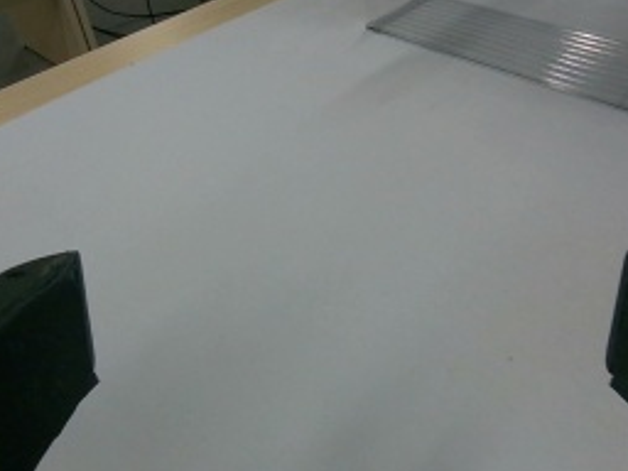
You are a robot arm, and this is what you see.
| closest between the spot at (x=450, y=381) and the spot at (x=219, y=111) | The spot at (x=450, y=381). |
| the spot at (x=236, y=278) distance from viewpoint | 263mm. |
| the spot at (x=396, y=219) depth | 290mm. |
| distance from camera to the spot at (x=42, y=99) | 436mm. |
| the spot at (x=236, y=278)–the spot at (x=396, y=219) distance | 92mm. |
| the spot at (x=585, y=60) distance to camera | 389mm. |
